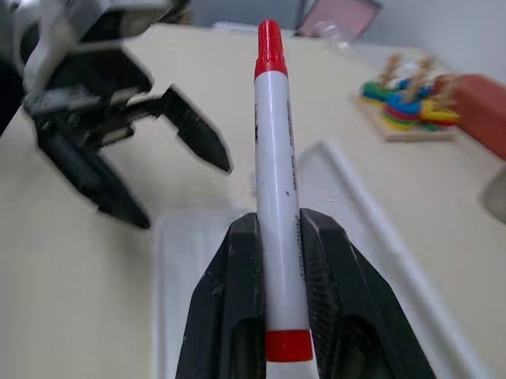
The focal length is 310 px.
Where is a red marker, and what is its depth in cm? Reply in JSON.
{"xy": [274, 189], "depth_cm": 9.6}
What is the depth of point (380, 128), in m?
0.449
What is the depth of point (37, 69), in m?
0.162
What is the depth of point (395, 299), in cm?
6.4
